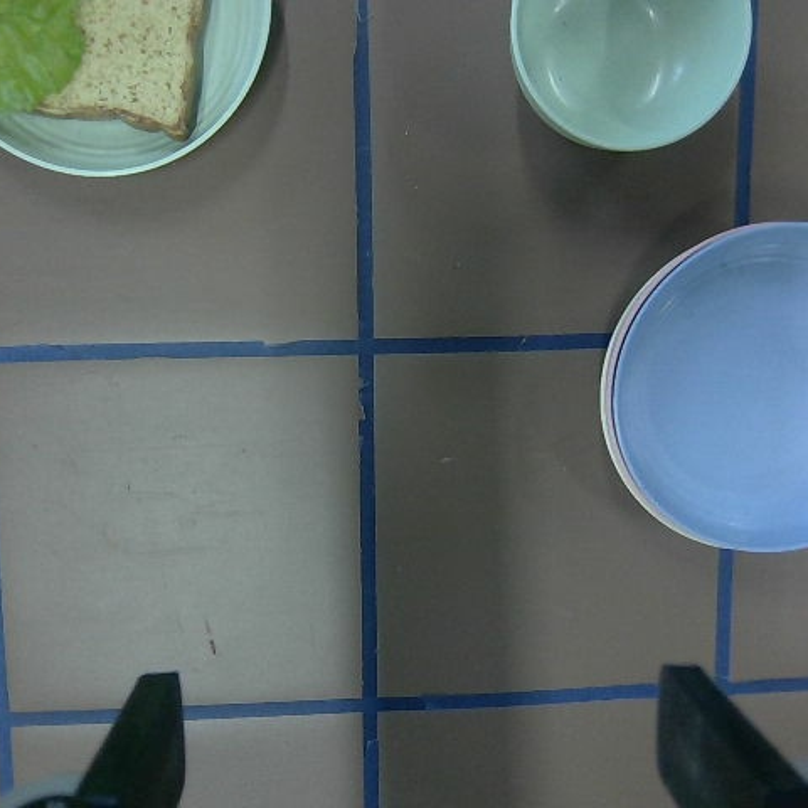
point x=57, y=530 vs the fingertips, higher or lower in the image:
higher
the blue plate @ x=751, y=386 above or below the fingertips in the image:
above
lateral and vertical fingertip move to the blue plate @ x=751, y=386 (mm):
right 241; up 32
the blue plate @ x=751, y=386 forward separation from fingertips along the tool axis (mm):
351
